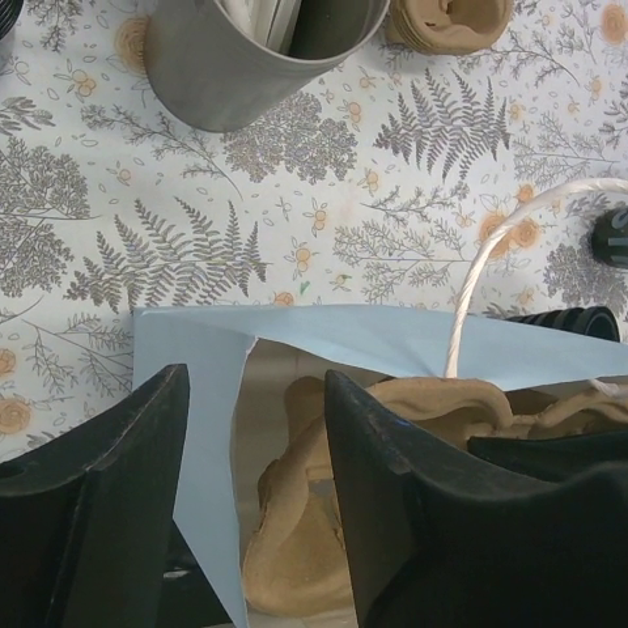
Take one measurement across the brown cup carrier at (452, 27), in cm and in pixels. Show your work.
True span ≈ 9.5 cm
Opposite edges: (387, 27), (505, 27)
Apparent span = 505 − 387 = 118 px
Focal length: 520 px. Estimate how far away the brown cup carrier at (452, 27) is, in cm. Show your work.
Depth = focal length × true span ÷ apparent span = 520 × 9.5 ÷ 118 = 41.9 cm
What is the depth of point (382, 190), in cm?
45.6
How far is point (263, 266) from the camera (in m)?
0.424
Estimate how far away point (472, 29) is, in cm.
41.7
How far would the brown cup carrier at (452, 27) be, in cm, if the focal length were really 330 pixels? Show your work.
Depth = focal length × true span ÷ apparent span = 330 × 9.5 ÷ 118 = 26.6 cm
